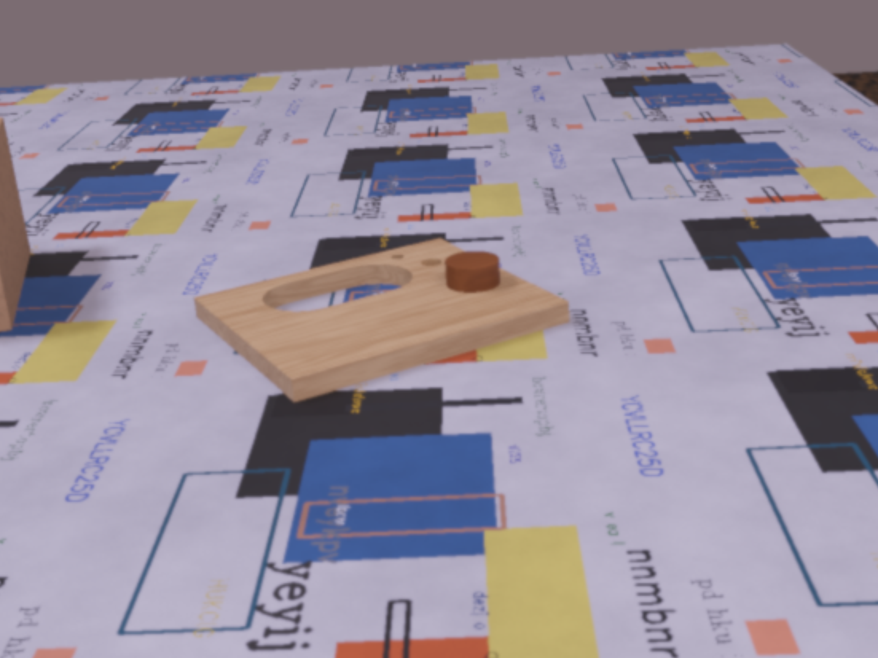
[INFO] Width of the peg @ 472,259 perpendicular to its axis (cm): 2.9
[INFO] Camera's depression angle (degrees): 23
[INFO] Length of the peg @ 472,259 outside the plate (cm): 1.3
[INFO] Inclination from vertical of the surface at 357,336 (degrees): 90
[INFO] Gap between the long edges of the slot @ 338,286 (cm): 4.7
